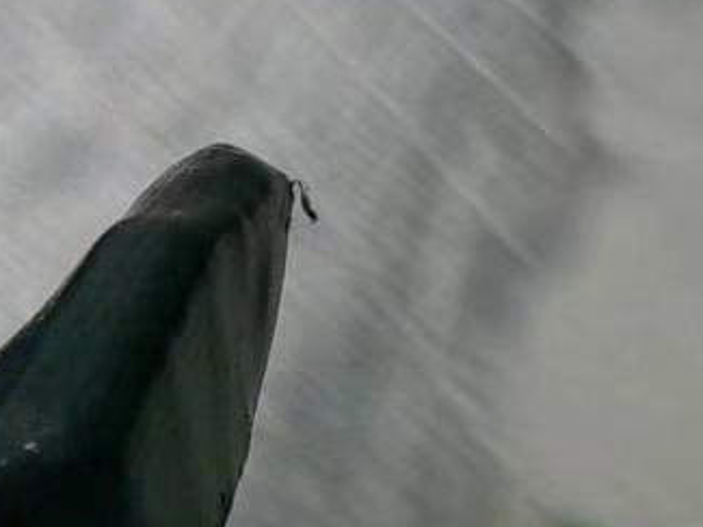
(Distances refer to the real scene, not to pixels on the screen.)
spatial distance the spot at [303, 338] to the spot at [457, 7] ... 39 cm.
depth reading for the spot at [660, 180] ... 43 cm.
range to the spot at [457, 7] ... 77 cm.
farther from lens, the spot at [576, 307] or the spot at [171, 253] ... The spot at [576, 307].
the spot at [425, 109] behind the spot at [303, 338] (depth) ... 15 cm.
